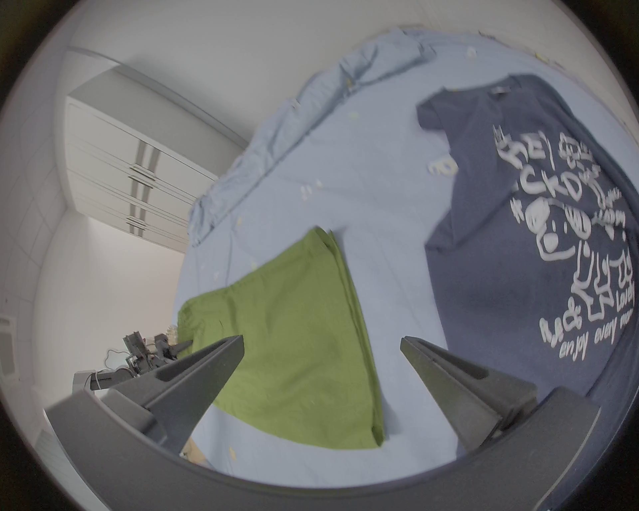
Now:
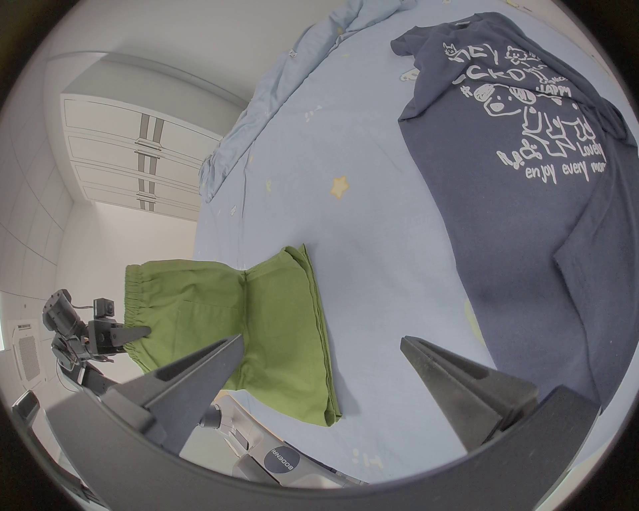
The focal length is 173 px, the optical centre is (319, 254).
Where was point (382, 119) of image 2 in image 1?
[401, 233]
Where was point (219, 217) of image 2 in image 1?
[202, 273]
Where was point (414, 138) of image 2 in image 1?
[444, 281]
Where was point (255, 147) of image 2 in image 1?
[245, 206]
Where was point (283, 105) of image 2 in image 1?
[279, 164]
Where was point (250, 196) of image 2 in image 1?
[234, 270]
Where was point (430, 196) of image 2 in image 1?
hidden
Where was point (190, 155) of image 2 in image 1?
[184, 190]
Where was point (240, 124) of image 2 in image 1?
[232, 175]
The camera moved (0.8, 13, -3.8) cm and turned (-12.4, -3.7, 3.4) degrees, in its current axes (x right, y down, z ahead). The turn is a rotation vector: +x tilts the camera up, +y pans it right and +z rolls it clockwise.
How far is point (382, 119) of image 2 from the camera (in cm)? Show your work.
Same point in image 1: (401, 233)
Lens distortion: too large to triangulate
Depth ≈ 20.3 cm
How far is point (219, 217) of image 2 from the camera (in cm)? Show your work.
Same point in image 1: (202, 273)
Lens distortion: too large to triangulate
Depth ≈ 68.4 cm
